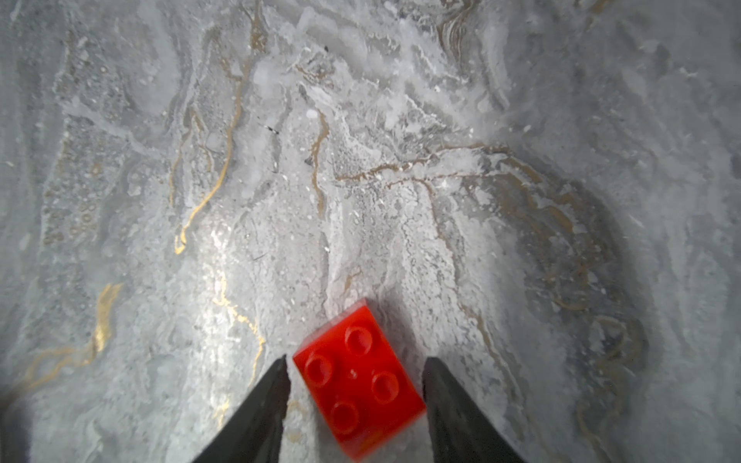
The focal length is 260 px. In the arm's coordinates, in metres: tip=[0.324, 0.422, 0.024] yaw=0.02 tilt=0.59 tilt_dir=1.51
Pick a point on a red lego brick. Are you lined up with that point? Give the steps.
Red lego brick: pixel (369, 401)
Spot straight below the gripper: (361, 374)
Error right in the picture ≈ 0.002 m
Error up in the picture ≈ -0.004 m
Picture right, in the arm's axes = (cos(yaw), sin(yaw)) = (cos(0.02), sin(0.02)) = (1.000, 0.020)
Picture up, in the arm's axes = (-sin(yaw), cos(yaw)) = (-0.020, 1.000)
Move = error right × picture right + error up × picture up = 0.002 × (1.000, 0.020) + (-0.004) × (-0.020, 1.000) = (0.002, -0.004) m
Goal = tip + move = (0.324, 0.422) + (0.002, -0.004) = (0.326, 0.418) m
Length of the move = √(0.002² + (-0.004)²) = 0.004 m
Lined up (within 0.02 m)? 0.004 < 0.02, so yes
